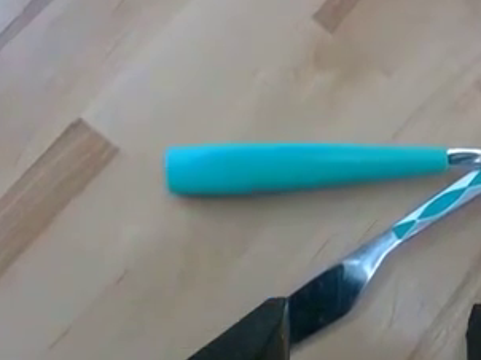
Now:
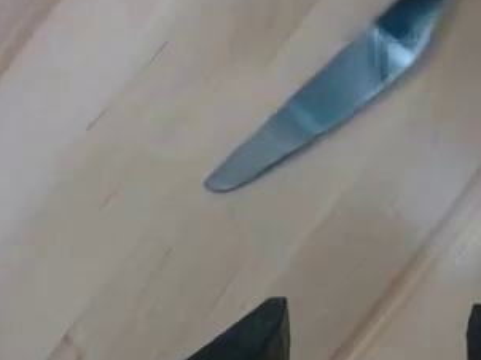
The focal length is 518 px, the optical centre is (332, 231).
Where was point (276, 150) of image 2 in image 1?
out of view
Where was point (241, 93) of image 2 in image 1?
[187, 317]
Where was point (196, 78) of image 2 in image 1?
[149, 305]
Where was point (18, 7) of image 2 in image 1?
[0, 243]
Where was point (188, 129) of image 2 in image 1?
[139, 350]
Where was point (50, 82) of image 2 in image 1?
[20, 307]
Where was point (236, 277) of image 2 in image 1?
out of view
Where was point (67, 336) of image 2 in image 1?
out of view
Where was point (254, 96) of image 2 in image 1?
[198, 320]
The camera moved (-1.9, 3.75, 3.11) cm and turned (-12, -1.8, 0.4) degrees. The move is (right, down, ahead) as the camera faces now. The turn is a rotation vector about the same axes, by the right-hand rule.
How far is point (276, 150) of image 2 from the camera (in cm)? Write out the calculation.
Same point in image 1: out of view, so can't triangulate
Depth by eye ≈ 17.2 cm
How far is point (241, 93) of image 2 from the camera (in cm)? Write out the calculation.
Same point in image 1: (187, 317)
Lens distortion: small
With the camera's turn undone = (187, 317) rotated by (12, 1.8, -0.4) degrees = (206, 208)
Shift in y = 208 − 93 = 115 px
Pixels from centre = 208 − 231 = -23 px
Depth = (focal length × move down − pixels from centre × move ahead) ÷ shift = (518 × 3.75 − (-23) × 3.11) ÷ 115 = (1942.5 − (-71.53)) ÷ 115 = 2014.03 ÷ 115 = 17.5 cm
